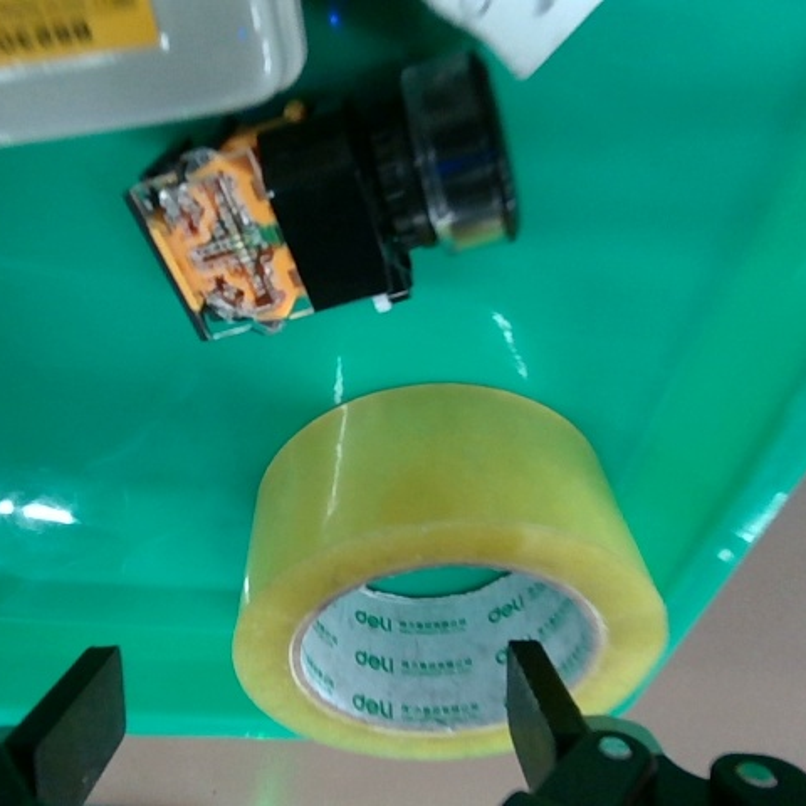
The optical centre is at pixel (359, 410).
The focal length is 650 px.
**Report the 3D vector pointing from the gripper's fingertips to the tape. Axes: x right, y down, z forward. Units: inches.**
(1.4, -1.7, -0.5)

